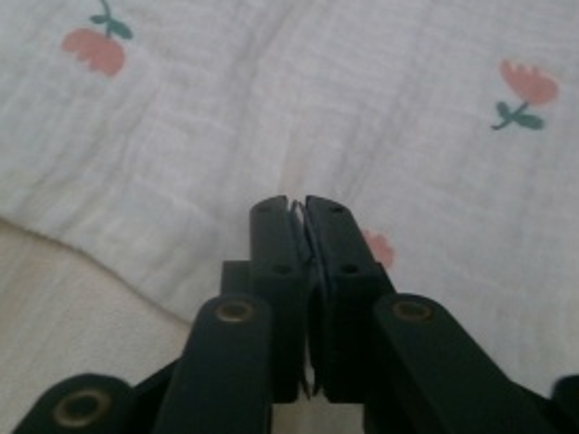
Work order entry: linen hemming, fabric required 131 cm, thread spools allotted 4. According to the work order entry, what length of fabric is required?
The work order entry states that 131 cm of fabric is required.
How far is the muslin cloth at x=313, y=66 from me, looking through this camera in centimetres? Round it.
About 14 cm
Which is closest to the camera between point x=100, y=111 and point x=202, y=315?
Point x=202, y=315
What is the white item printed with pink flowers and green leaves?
It is a piece of lightweight, crinkled fabric, such as a muslin cloth.
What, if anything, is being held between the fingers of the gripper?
Nothing is visibly held.
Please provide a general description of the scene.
A black two-fingered gripper extends into view from the bottom of the image, with its fingers closed together. Beyond it lies a white, crinkled cloth decorated with pink flowers and green leaves. The cloth rests on a cream-coloured surface visible at the lower left.
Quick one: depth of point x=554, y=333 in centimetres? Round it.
About 13 cm
